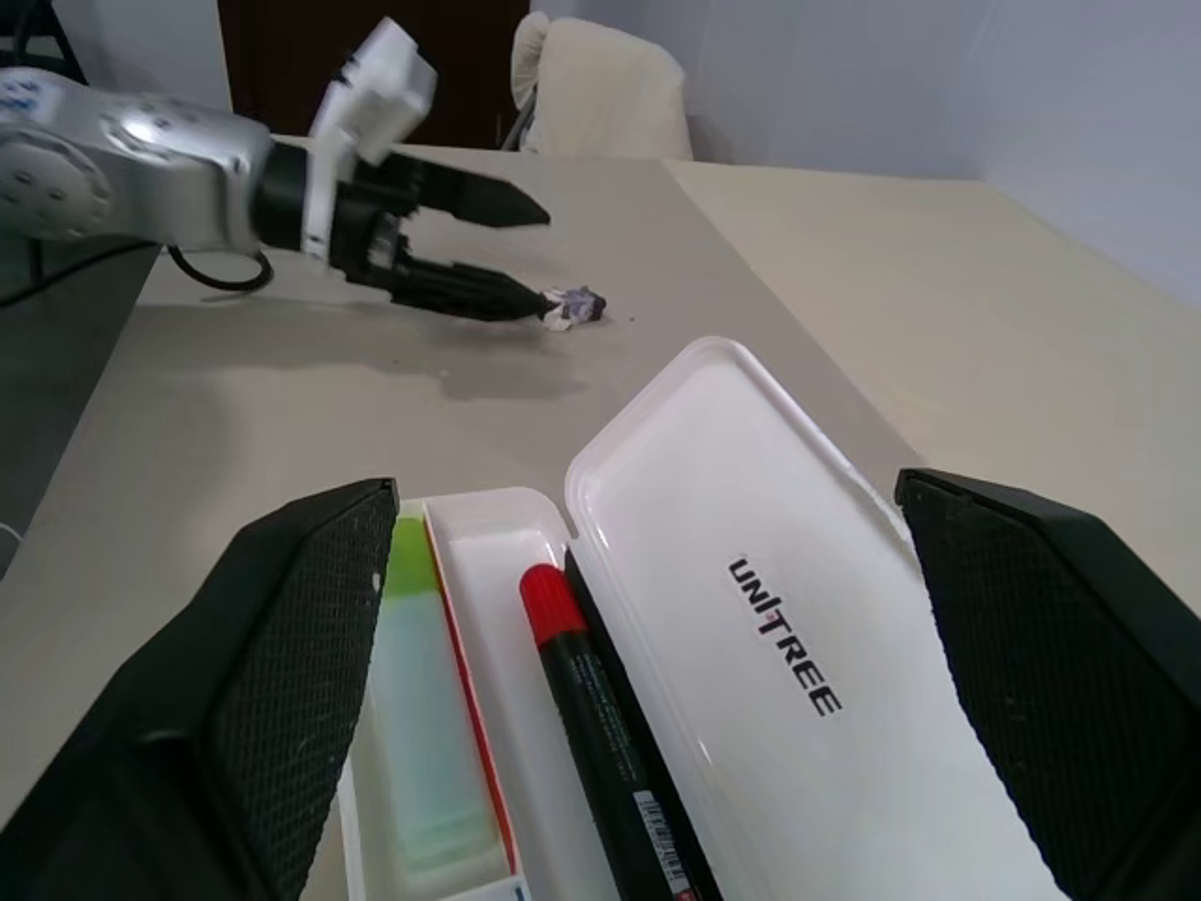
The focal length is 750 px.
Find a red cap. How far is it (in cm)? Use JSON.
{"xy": [552, 609], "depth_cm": 24.1}
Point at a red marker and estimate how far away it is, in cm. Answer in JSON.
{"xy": [631, 824], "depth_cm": 19.1}
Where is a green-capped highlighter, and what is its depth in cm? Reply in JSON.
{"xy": [443, 817], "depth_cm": 19.7}
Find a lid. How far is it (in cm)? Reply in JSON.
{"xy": [753, 573], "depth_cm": 22.4}
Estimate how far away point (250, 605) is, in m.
0.064
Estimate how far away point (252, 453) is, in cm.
31.2
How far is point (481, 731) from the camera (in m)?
0.210
